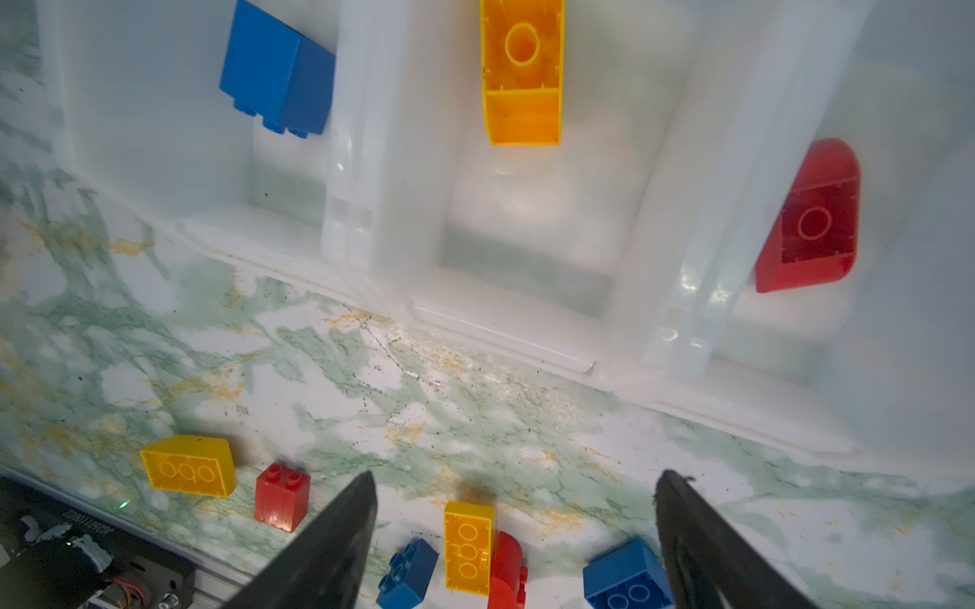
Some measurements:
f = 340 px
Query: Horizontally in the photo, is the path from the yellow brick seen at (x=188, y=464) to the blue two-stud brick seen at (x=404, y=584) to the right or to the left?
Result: Right.
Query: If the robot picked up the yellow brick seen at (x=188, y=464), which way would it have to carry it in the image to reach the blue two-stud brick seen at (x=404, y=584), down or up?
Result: Down.
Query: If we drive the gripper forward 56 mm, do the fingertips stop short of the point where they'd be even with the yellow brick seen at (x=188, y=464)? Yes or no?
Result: Yes.
